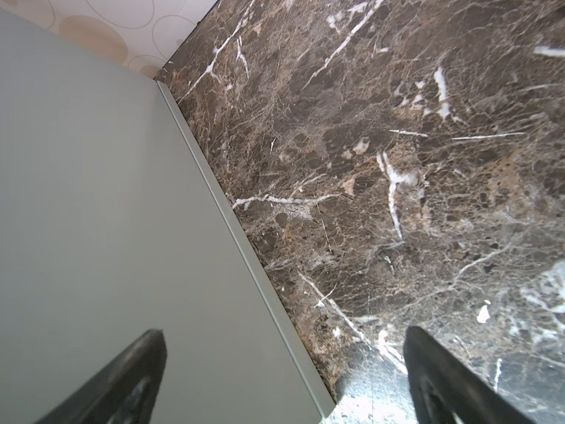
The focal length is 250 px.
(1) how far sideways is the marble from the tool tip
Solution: To line the gripper up with the marble, it needs to move 11.0 centimeters to the right.
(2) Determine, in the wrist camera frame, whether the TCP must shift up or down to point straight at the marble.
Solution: To aim directly at the marble, the end effector must shift, in its own camera frame, up.
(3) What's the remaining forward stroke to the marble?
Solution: Counting only the direction the gripper points, the marble is ahead of the jaw tips by 14.8 centimeters.
